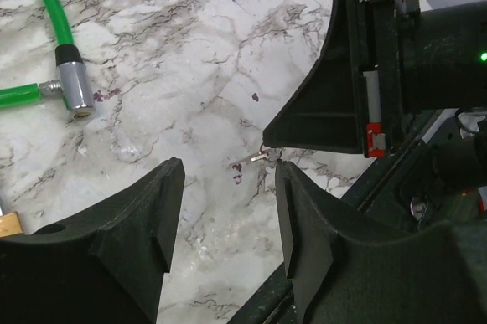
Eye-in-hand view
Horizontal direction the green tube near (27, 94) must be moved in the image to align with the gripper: right.
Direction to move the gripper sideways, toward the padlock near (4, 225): left.
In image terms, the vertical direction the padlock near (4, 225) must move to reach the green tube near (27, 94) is up.
